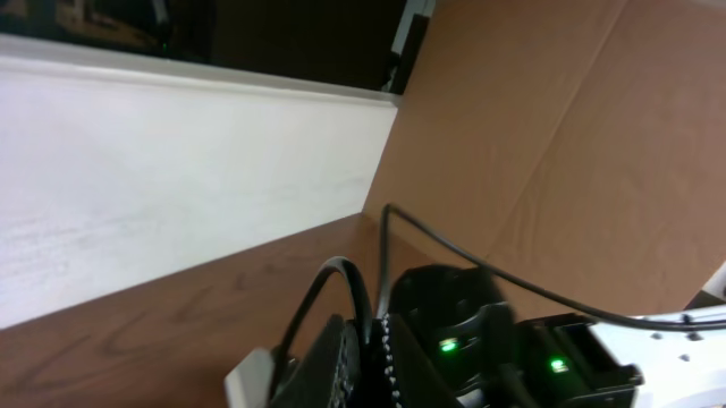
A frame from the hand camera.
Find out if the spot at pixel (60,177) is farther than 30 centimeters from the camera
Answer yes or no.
Yes.
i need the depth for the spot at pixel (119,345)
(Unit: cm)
52.9 centimeters.
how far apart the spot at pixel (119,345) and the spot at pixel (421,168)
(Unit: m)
0.814 meters.
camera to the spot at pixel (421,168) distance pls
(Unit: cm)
107.5 centimeters.
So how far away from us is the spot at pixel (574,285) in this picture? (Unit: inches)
35.9 inches.
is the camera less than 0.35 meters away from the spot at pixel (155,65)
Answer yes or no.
No.
